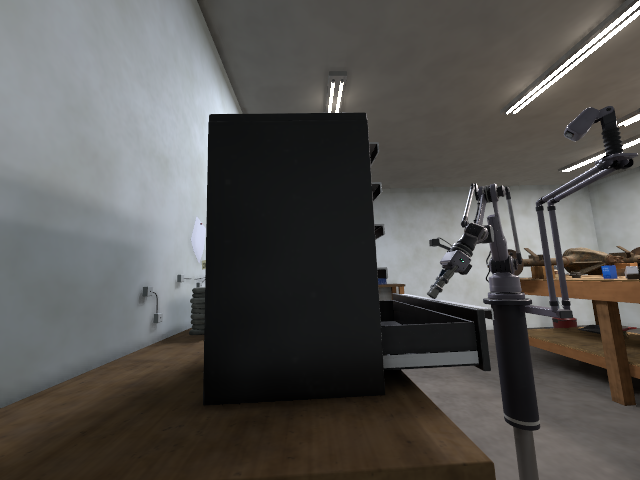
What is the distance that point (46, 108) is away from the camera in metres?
0.62

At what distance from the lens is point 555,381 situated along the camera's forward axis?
2492mm

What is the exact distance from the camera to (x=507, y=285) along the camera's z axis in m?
1.11

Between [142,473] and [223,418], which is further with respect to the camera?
[223,418]

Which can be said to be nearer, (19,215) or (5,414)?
(5,414)

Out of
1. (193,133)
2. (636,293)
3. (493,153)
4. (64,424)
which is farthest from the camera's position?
(493,153)

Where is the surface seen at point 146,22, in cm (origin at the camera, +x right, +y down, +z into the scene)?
(-65.9, -82.6, 103.9)

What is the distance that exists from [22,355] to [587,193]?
7.45 meters

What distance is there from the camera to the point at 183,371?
2.228 feet

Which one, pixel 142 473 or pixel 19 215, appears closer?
pixel 142 473

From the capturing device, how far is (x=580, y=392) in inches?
88.73

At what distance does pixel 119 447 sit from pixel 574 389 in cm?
325.7

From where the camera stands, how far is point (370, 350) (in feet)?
1.68

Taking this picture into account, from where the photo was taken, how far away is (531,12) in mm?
1701

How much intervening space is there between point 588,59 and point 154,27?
2.96m

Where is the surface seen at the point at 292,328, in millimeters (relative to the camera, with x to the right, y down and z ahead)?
(-51, 165, 511)

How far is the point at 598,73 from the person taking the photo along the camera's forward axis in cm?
225.9

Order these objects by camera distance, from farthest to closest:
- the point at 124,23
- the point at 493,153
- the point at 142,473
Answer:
the point at 493,153, the point at 124,23, the point at 142,473

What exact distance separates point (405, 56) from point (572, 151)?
3335 mm

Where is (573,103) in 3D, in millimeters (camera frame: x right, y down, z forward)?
(2463, -1326, 2659)

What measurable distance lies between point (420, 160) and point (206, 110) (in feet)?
10.09

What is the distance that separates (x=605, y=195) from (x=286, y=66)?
241.21 inches

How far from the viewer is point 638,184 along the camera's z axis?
4431mm
